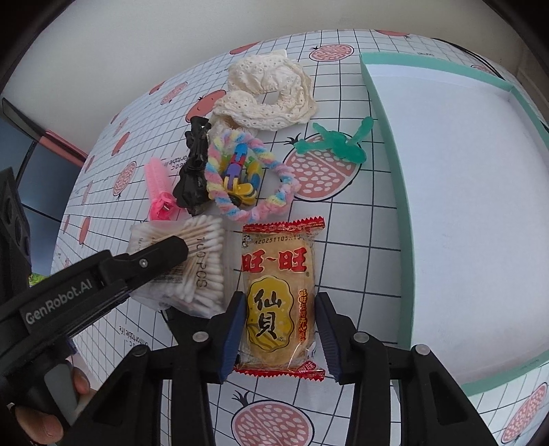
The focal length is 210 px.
<question>Is the cracker pack near [278, 305] more than 6cm from where the picture was taken? Yes or no?</question>
<answer>yes</answer>
<question>How much distance separates the camera from point [382, 357] (cm)? No need to be exact.</question>
<answer>6cm</answer>
<question>Give me the depth of point [352, 295]. (Unit: cm) No need to be exact.</question>
<answer>12cm</answer>
<question>What distance is point [212, 254] from the camera at (cm)? No need to be exact.</question>
<answer>13cm</answer>
<question>Camera distance of point [299, 419] (cm)? No need to be exact.</question>
<answer>11cm</answer>
<question>Tell me the distance from the viewpoint to point [234, 361]. (Unit: cm) No need to be exact.</question>
<answer>7cm</answer>
<question>Is point [281, 231] in front of point [186, 354], as seen from the camera? Yes or no?</question>
<answer>no</answer>
<question>dist point [234, 361] to the cracker pack near [278, 305] (cm)? No need to be exact.</question>
<answer>4cm</answer>
